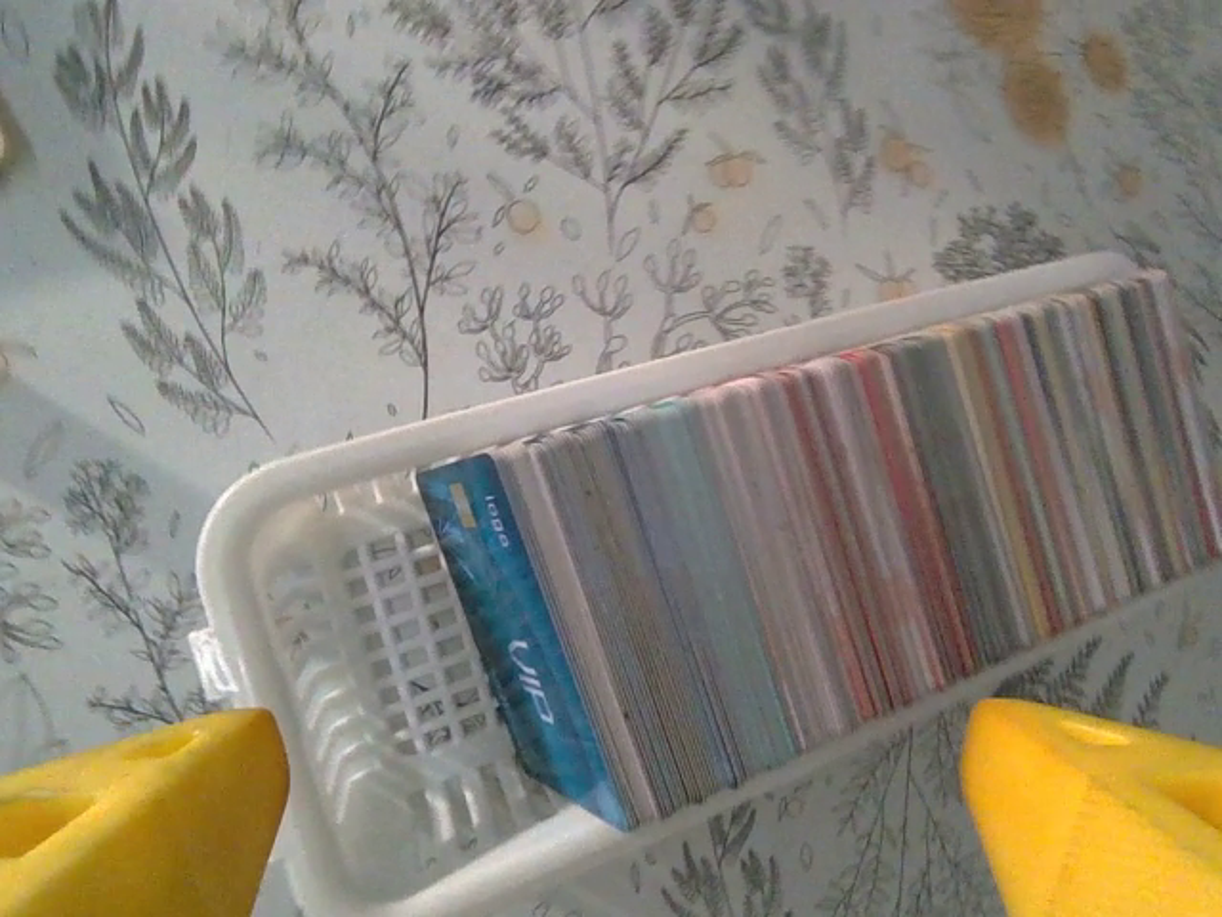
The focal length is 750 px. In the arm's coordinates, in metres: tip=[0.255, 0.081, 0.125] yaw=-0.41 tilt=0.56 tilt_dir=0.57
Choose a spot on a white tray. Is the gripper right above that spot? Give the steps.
White tray: pixel (270, 516)
Spot straight below the gripper: (510, 631)
Gap right in the image ≈ -0.049 m
Gap up in the image ≈ 0.027 m
Image right, in the arm's axes = (cos(yaw), sin(yaw)) = (cos(-0.41), sin(-0.41)) = (0.917, -0.399)
Image up, in the arm's axes = (-sin(yaw), cos(yaw)) = (0.399, 0.917)
Move = gap right × image right + gap up × image up = -0.049 × (0.917, -0.399) + 0.027 × (0.399, 0.917) = (-0.034, 0.044) m
Target = tip + move = (0.255, 0.081) + (-0.034, 0.044) = (0.221, 0.125) m
Length of the move = √((-0.034)² + 0.044²) = 0.056 m
Lined up (within 0.02 m)? 0.056 ≥ 0.02, so no
